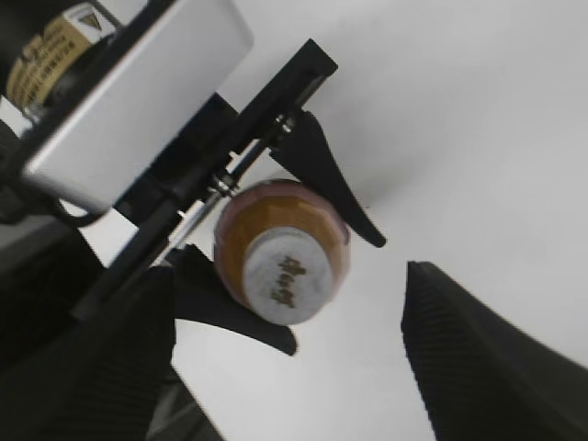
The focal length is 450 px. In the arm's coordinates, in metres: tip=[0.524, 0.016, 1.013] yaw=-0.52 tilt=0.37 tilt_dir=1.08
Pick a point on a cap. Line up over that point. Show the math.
Cap: pixel (285, 276)
Going straight down, the gripper lands at: (291, 279)
Gap right in the picture ≈ -0.001 m
Gap up in the picture ≈ 0.000 m
Picture right, in the arm's axes = (cos(yaw), sin(yaw)) = (cos(-0.52), sin(-0.52)) = (0.868, -0.497)
Picture up, in the arm's axes = (-sin(yaw), cos(yaw)) = (0.497, 0.868)
Move = gap right * picture right + gap up * picture up = -0.001 * (0.868, -0.497) + 0.000 * (0.497, 0.868) = (-0.001, 0.000) m
Goal = tip + move = (0.524, 0.016) + (-0.001, 0.000) = (0.523, 0.016) m
Length of the move = sqrt((-0.001)^2 + 0.000^2) = 0.001 m
Lined up already (within 0.02 m)? 0.001 < 0.02, so yes
